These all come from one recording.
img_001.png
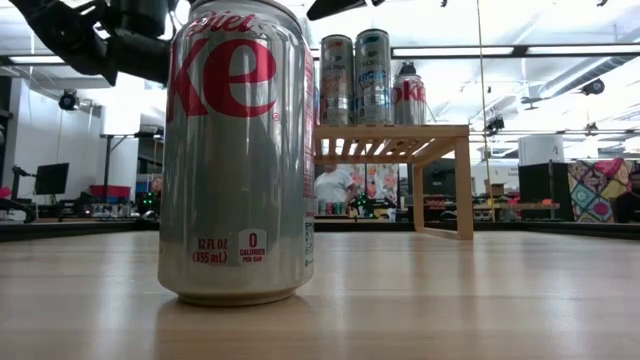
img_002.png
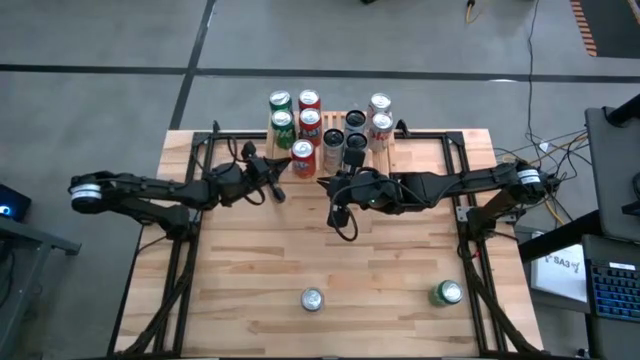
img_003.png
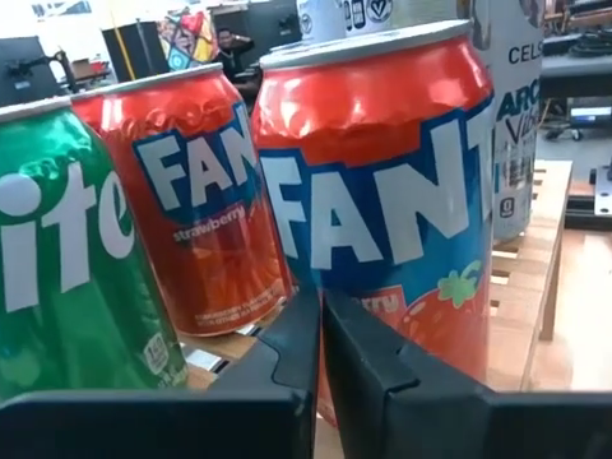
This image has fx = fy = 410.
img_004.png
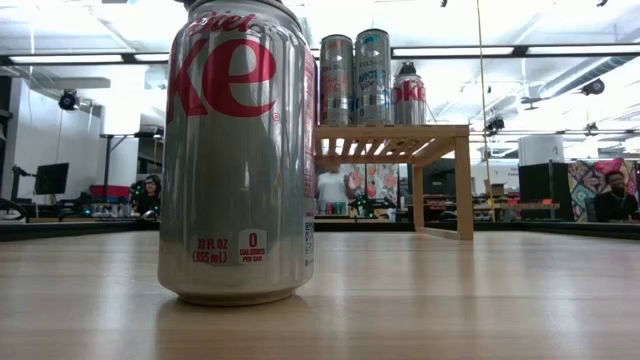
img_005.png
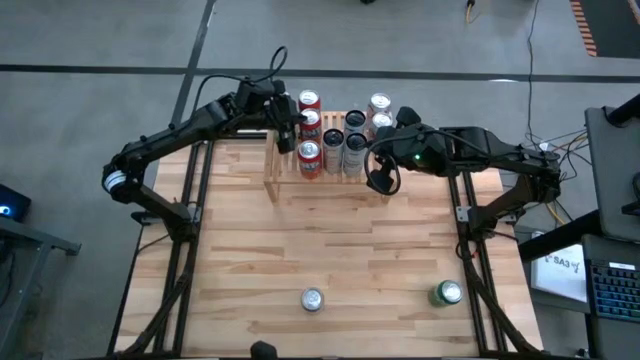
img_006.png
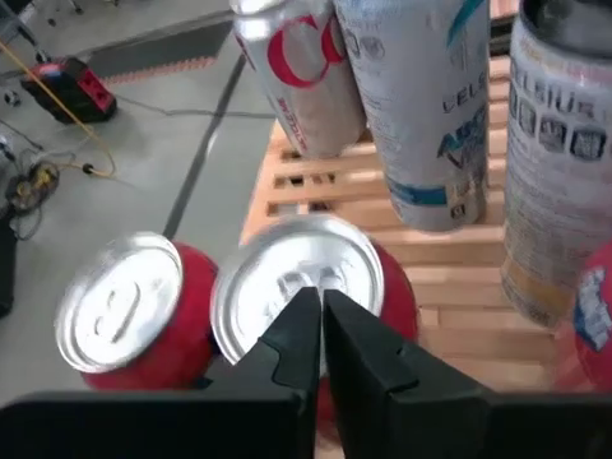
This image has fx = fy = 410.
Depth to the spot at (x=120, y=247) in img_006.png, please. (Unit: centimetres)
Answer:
Around 16.1 cm.
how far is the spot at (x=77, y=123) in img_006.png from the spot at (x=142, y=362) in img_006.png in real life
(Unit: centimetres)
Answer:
~271.9 cm
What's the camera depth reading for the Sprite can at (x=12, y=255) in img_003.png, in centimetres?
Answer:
Its depth is about 10.4 cm.
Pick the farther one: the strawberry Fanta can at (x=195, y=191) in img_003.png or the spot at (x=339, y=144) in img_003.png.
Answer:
The strawberry Fanta can at (x=195, y=191) in img_003.png sits farther back.
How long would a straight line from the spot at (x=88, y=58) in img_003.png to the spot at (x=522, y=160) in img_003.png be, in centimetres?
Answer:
I'd say 554.4 cm.
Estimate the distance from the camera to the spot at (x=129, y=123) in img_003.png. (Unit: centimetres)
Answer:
About 15.3 cm from the camera.
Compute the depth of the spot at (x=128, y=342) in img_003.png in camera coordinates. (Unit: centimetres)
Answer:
The camera is 13.2 cm from the spot at (x=128, y=342) in img_003.png.
